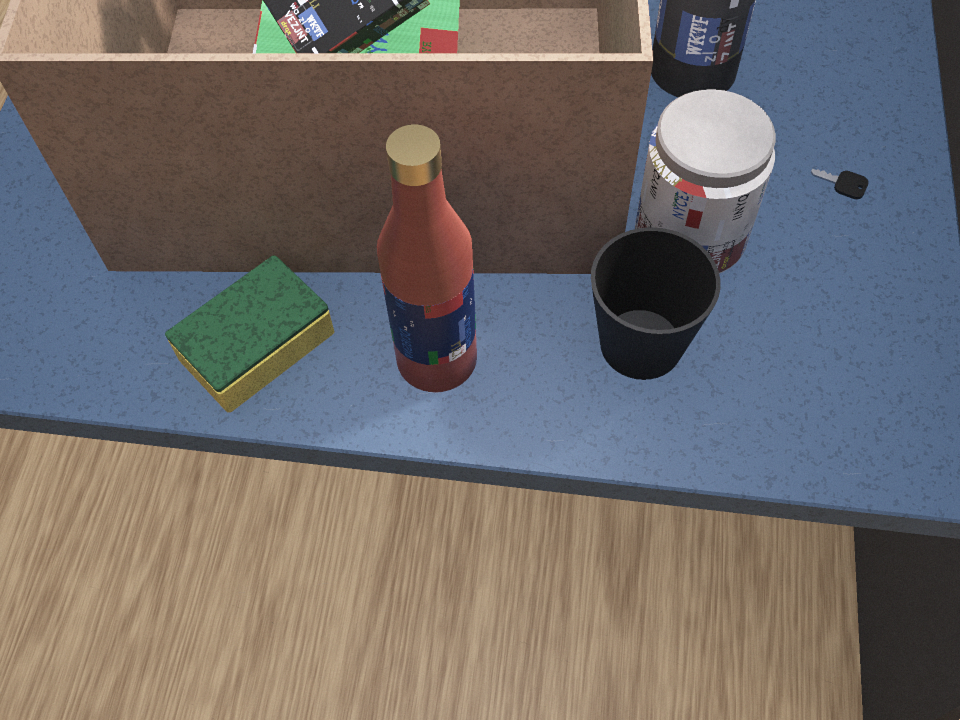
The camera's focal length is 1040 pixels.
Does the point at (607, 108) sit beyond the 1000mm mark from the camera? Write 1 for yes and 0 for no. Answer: 0
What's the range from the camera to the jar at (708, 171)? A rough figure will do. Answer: approximately 702mm
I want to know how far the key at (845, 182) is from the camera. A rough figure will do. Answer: approximately 845mm
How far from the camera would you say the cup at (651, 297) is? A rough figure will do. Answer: approximately 773mm
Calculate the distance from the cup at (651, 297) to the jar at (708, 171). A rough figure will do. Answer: approximately 111mm
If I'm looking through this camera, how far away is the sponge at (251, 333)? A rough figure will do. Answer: approximately 742mm
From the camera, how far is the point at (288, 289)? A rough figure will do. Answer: approximately 760mm
